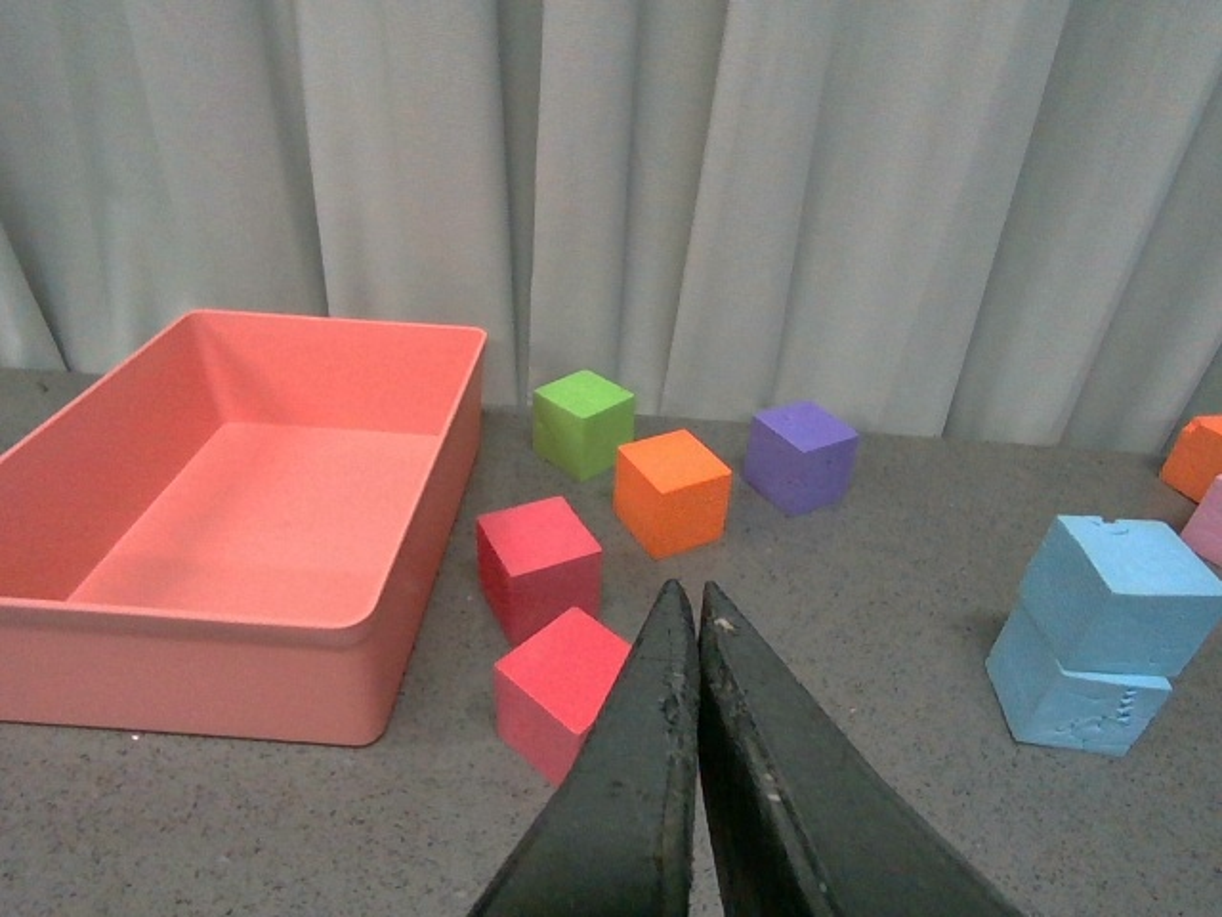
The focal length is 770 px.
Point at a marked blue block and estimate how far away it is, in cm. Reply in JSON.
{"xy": [1121, 600], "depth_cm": 36.1}
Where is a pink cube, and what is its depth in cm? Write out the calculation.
Location: (554, 682)
Edges: (516, 750), (585, 613)
Size in pixels = sqrt((585 - 516)^2 + (750 - 613)^2) = 153 px
Actual size ≈ 7.8 cm
Depth = focal length * actual size / size in pixels = 770 * 7.8 / 153 = 39.3 cm
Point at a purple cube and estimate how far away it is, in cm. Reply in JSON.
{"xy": [799, 447], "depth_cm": 56.6}
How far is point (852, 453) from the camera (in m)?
0.593
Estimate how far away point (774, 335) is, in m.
0.664
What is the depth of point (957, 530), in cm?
59.7
